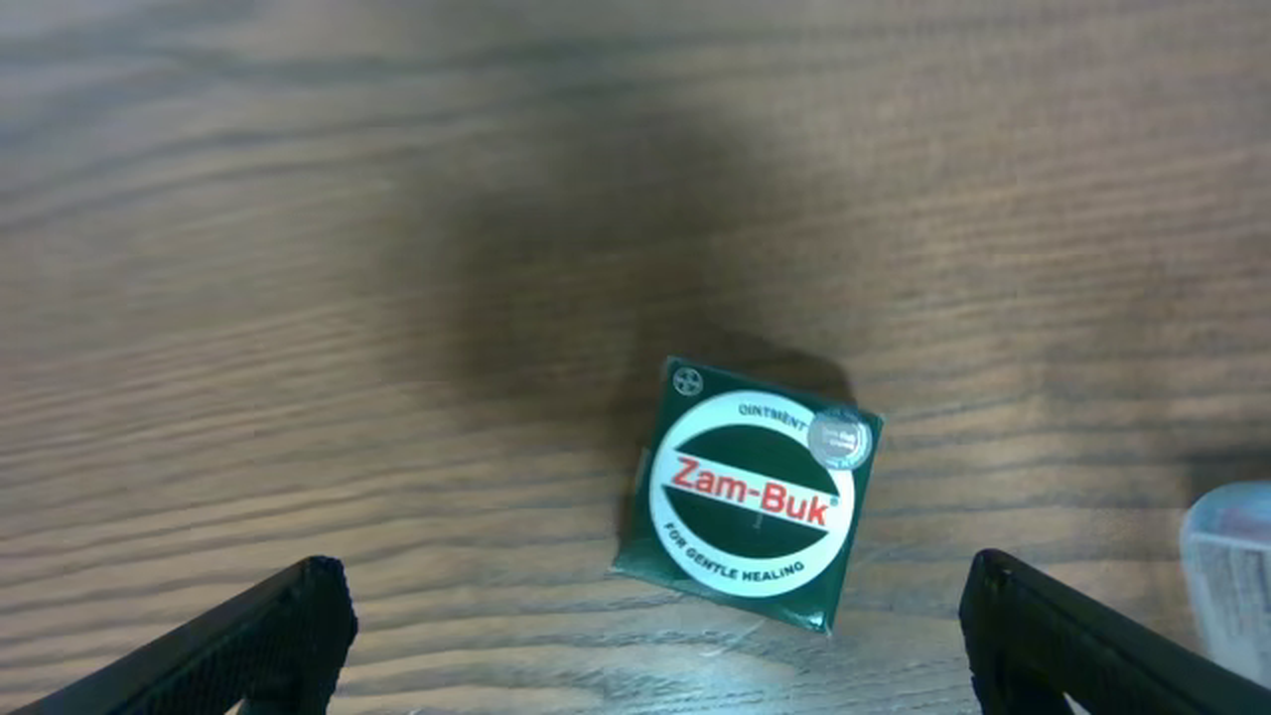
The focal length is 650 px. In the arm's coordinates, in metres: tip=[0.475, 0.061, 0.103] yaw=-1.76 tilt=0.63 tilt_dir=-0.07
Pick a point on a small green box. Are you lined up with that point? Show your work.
Small green box: at (747, 499)
Where the gripper would land if it went straight down: (662, 533)
Offset right in the image ≈ 0.024 m
Offset up in the image ≈ 0.010 m
Image right, in the arm's axes = (cos(yaw), sin(yaw)) = (cos(-1.76), sin(-1.76)) = (-0.188, -0.982)
Image up, in the arm's axes = (-sin(yaw), cos(yaw)) = (0.982, -0.188)
Move = offset right · image right + offset up · image up = 0.024 · (-0.188, -0.982) + 0.010 · (0.982, -0.188) = (0.005, -0.025) m
Target = tip + move = (0.475, 0.061) + (0.005, -0.025) = (0.480, 0.036) m
Length of the move = √(0.005² + (-0.025)²) = 0.025 m
Lined up (within 0.02 m)? 0.025 ≥ 0.02, so no
